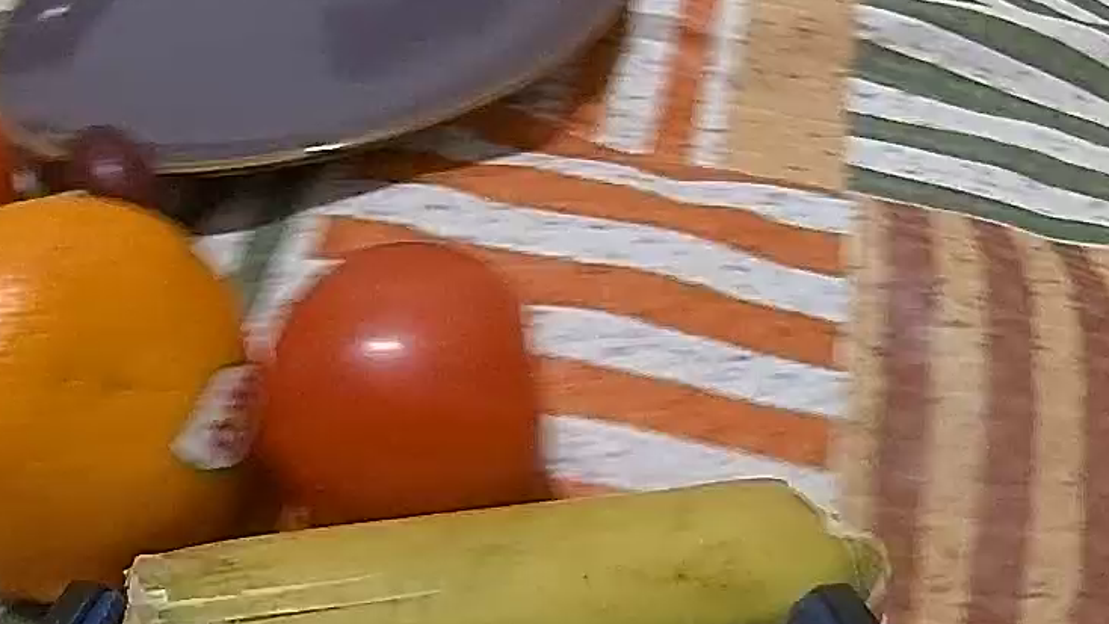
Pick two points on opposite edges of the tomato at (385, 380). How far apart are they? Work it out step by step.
Actual size ≈ 4.2 cm
Opposite edges: (264, 395), (530, 364)
Size in the image = √((530 - 264)² + (395 - 364)²) = 268 px
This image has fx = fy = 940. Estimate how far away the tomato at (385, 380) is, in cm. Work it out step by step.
Distance = focal length · actual size / size in the image = 940 · 4.2 / 268 = 14.7 cm
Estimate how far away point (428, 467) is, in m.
0.14
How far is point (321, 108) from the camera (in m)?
0.23
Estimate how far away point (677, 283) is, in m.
0.19
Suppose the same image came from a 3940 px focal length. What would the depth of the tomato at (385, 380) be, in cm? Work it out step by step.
Distance = focal length · actual size / size in the image = 3940 · 4.2 / 268 = 61.7 cm
